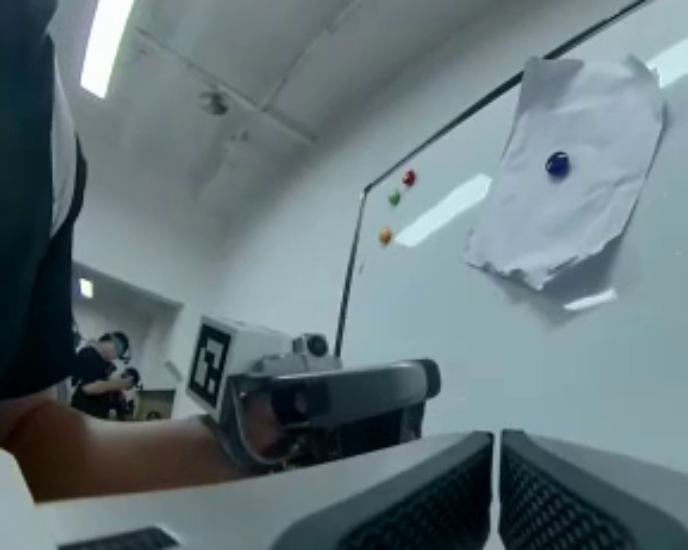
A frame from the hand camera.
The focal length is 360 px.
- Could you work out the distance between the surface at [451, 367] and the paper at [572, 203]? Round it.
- Roughly 23 centimeters
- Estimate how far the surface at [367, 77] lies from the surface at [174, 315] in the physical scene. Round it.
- Roughly 263 centimeters
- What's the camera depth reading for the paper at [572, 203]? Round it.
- Roughly 31 centimeters
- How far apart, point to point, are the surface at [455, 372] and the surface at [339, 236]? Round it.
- Roughly 140 centimeters
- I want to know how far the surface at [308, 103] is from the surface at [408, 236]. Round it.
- Roughly 202 centimeters
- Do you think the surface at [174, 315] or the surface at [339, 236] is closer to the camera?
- The surface at [339, 236]
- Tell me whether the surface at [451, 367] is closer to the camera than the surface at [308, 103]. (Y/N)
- Y
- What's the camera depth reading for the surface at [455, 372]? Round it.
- Roughly 39 centimeters
